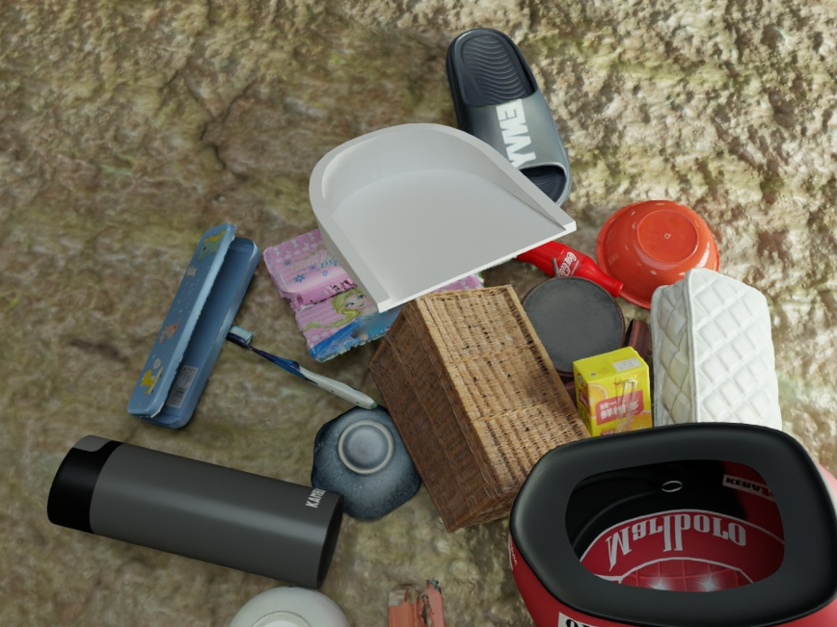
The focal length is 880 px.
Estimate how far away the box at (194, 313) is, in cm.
86.1
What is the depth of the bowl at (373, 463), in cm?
81.4
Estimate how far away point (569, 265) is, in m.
0.889
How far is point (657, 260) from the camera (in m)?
0.892
